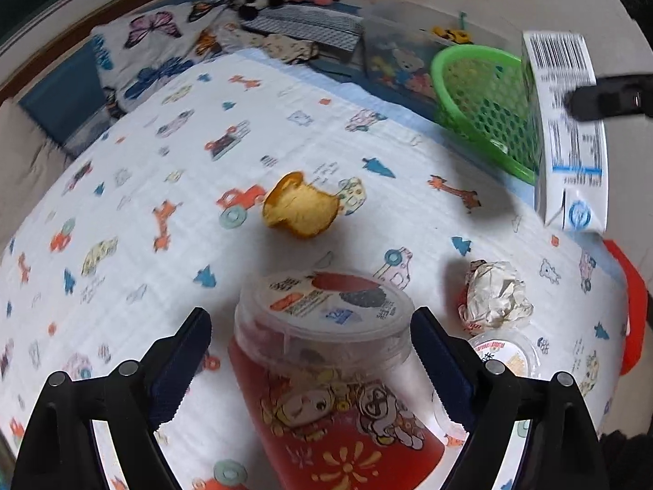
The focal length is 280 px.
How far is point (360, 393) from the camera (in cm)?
9.8
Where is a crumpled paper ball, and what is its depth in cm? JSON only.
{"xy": [495, 295], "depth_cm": 12.9}
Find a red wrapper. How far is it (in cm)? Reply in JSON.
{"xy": [342, 441], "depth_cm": 8.5}
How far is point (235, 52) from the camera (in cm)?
37.3
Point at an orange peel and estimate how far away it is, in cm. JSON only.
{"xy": [301, 208], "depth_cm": 20.2}
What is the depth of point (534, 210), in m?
0.210
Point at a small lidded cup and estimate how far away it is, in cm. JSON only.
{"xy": [511, 354], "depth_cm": 11.8}
